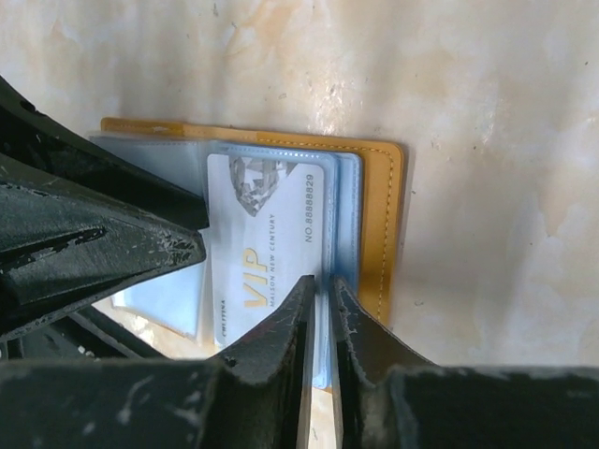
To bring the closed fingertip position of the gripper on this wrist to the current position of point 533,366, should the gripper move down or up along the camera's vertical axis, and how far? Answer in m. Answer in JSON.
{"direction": "down", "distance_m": 0.024}

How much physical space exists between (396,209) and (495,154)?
0.116 ft

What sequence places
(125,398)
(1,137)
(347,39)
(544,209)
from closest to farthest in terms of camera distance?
(125,398)
(544,209)
(347,39)
(1,137)

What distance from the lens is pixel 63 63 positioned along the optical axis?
228 mm

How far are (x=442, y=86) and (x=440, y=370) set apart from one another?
4.34 inches

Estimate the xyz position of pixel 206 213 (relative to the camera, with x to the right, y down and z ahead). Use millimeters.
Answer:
(-39, -5, 175)

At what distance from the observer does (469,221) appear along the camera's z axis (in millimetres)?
125

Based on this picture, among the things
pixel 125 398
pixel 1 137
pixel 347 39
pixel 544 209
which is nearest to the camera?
pixel 125 398

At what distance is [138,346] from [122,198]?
11.6 cm

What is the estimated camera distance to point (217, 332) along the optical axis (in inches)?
7.20

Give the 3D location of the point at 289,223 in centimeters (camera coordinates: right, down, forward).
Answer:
(-0.3, -0.1, 15.0)

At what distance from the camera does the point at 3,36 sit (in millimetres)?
256

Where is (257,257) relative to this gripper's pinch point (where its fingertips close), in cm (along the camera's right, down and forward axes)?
(-2.5, -0.8, 1.3)

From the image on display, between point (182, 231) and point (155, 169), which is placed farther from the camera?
point (155, 169)

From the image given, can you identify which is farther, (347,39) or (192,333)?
(192,333)

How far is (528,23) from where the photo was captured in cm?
10.6

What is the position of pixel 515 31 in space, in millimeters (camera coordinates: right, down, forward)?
(61, -54, 108)

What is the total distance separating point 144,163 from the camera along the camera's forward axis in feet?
0.603

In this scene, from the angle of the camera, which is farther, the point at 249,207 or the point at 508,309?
the point at 249,207

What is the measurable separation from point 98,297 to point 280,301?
0.067 meters

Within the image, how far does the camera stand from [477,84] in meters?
0.116

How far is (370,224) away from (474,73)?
2.27 inches

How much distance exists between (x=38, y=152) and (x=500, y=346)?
182mm

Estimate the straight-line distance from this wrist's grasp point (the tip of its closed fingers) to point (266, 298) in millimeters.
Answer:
27

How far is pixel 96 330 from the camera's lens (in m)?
0.276

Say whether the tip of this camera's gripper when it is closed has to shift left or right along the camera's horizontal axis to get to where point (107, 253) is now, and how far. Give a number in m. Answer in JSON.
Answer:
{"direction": "left", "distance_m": 0.078}

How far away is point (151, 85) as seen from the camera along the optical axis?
0.194 metres
